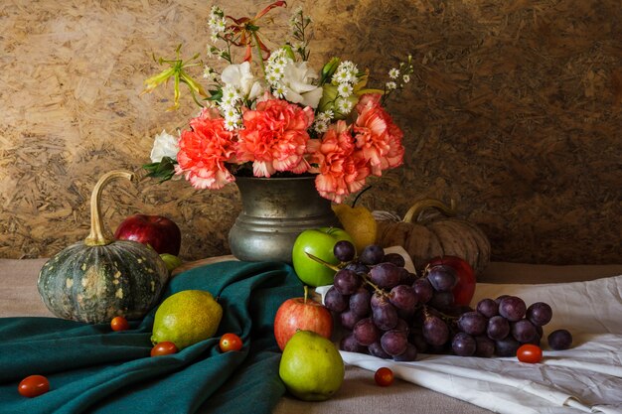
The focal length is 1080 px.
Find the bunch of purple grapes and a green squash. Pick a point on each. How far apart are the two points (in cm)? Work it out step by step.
Bunch of purple grapes: pixel (423, 311), depth ≈ 110.3 cm
Green squash: pixel (102, 274), depth ≈ 118.7 cm
Difference in the image plane ≈ 34.5 cm
Depth difference = 118.7 - 110.3 = 8.4 cm
Distance = √(difference in the image plane² + depth difference²) = √(34.5² + 8.4²) = 35.5 cm
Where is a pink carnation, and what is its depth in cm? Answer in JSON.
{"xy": [206, 151], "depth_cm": 119.3}
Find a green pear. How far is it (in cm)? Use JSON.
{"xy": [311, 366], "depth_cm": 100.3}
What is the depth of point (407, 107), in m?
1.642
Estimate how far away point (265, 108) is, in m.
1.181
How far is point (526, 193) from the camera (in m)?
1.662
